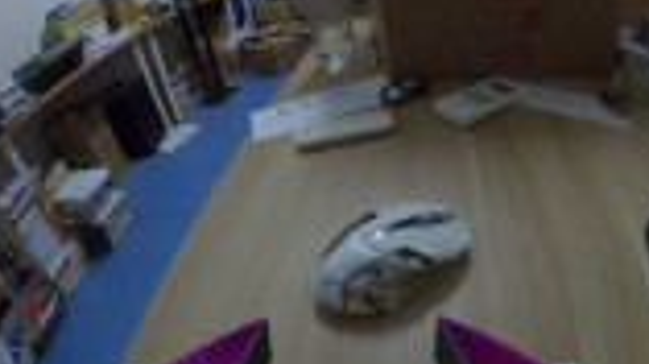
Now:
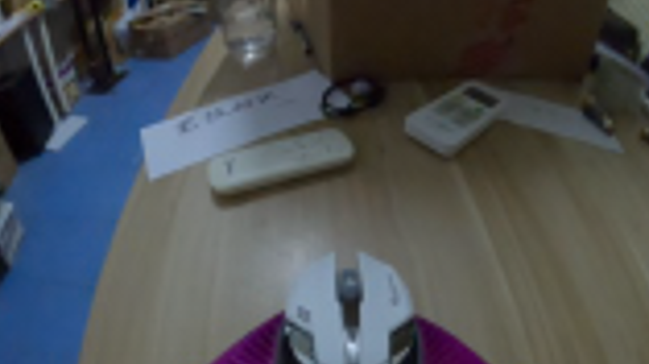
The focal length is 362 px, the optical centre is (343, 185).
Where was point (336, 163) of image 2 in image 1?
[380, 130]
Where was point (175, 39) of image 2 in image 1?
[284, 58]
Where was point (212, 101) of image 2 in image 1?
[304, 95]
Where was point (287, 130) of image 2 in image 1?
[353, 112]
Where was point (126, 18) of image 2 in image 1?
[234, 38]
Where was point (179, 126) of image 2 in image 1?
[279, 110]
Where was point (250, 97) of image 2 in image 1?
[330, 92]
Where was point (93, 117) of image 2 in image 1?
[204, 126]
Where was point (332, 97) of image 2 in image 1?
[389, 91]
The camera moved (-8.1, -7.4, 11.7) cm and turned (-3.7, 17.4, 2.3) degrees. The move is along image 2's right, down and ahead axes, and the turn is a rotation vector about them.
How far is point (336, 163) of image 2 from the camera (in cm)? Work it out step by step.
Same point in image 1: (380, 130)
Lens distortion: small
Corrected for the turn = (380, 130) rotated by (3.7, -17.4, -2.3) degrees = (266, 105)
Shift in x = 266 - 336 = -70 px
Pixels from centre = 266 - 343 = -77 px
Depth = (focal length * move right - pixels from centre * move ahead) / shift = (362 * (-8.1) - (-77) * 11.7) / (-70) = (-2932.2 - (-900.9)) / (-70) = -2031.3 / (-70) = 29.0 cm
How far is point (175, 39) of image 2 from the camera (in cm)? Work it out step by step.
Same point in image 1: (284, 58)
Lens distortion: too large to triangulate
Estimated depth ≈ 215.5 cm
